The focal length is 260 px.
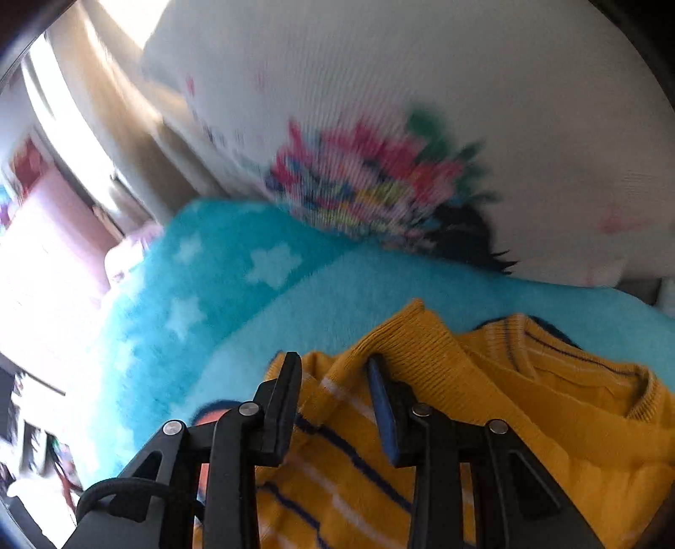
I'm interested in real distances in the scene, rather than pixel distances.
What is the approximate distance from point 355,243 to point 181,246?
0.26 m

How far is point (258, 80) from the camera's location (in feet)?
0.31

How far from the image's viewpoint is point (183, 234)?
1.121 feet

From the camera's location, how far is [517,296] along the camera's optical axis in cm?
14.4

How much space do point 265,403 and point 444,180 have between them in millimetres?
126

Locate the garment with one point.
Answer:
(527,422)

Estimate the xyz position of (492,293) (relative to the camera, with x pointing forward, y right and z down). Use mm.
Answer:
(154, 109, 3)

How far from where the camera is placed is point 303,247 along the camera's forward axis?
23.9cm

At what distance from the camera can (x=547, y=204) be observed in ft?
0.32

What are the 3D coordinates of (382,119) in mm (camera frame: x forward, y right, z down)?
(94, 21, -73)

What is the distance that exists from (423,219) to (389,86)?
88mm

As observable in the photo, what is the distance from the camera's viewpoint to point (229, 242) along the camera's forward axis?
0.28 metres

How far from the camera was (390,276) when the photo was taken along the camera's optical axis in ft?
0.63

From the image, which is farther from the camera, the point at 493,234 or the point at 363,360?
the point at 493,234

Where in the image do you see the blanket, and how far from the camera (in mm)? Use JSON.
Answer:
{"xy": [253, 296], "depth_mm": 225}

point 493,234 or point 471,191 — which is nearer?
point 471,191

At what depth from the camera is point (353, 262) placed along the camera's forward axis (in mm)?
210

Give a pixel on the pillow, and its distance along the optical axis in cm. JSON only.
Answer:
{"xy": [422, 106], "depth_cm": 7.9}

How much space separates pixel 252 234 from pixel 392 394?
0.810ft

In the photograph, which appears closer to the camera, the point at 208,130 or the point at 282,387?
the point at 282,387
